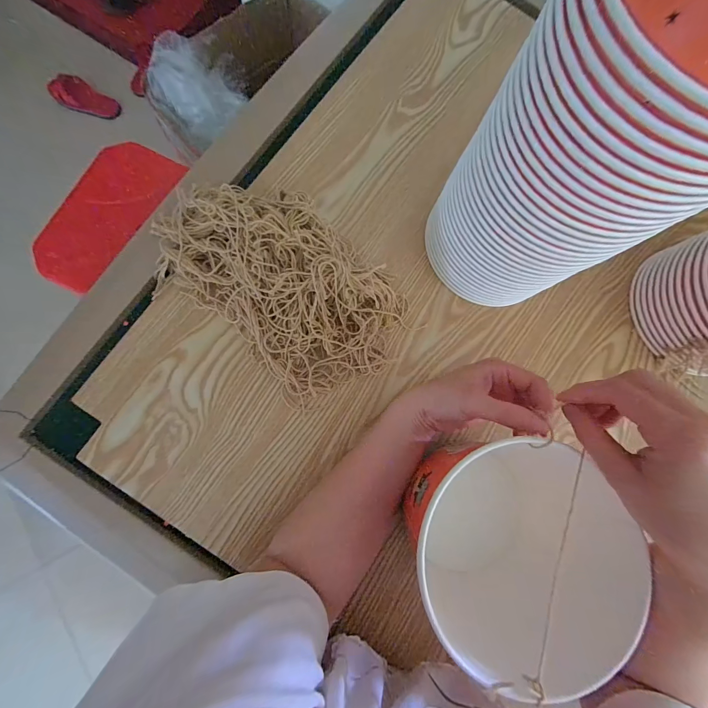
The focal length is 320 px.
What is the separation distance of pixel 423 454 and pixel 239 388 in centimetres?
20.5

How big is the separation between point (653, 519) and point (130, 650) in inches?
13.24

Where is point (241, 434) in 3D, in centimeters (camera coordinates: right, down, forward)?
(-12.2, 8.7, 34.5)

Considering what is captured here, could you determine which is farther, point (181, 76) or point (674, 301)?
point (181, 76)

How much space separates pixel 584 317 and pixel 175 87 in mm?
806

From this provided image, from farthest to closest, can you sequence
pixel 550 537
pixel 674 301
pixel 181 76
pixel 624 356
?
pixel 181 76 → pixel 624 356 → pixel 674 301 → pixel 550 537

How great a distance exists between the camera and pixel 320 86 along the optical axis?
414mm

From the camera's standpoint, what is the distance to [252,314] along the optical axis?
32.9 cm

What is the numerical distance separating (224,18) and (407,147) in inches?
23.09

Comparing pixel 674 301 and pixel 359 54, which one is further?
pixel 359 54

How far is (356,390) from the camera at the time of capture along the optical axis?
35.8cm

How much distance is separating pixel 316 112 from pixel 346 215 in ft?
0.467

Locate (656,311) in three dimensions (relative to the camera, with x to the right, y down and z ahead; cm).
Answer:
(35.4, -5.0, 37.5)

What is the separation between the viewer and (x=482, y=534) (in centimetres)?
35.2

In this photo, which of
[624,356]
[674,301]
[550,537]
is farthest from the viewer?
[624,356]

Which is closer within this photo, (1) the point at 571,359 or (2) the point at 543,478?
(2) the point at 543,478

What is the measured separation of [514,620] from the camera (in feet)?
1.018

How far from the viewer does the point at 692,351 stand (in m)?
0.348

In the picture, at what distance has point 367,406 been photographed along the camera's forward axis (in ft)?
1.178

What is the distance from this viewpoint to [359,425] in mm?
356

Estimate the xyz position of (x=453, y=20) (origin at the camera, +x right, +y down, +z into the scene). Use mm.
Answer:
(140, -468, 449)

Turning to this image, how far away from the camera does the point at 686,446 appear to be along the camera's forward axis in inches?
6.77

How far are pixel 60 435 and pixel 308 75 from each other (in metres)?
0.529
